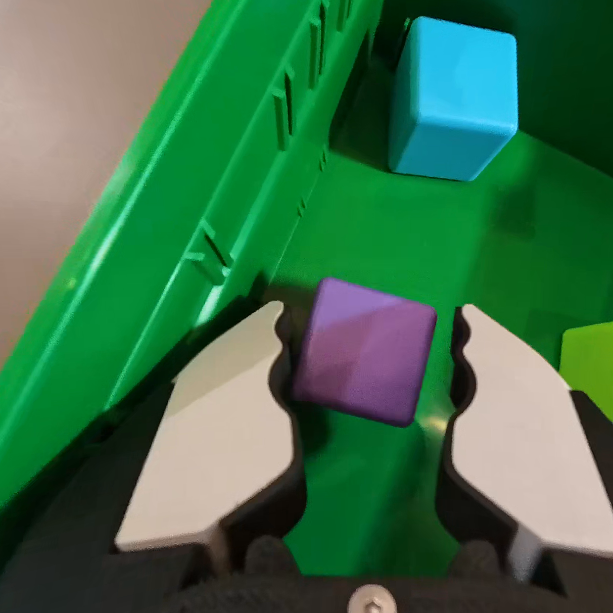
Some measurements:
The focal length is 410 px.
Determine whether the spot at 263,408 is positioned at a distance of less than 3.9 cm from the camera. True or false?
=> False.
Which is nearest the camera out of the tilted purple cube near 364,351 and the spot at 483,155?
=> The tilted purple cube near 364,351.
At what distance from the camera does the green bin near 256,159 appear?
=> 11.7 cm.
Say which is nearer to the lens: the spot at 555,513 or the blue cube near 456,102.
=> The spot at 555,513.
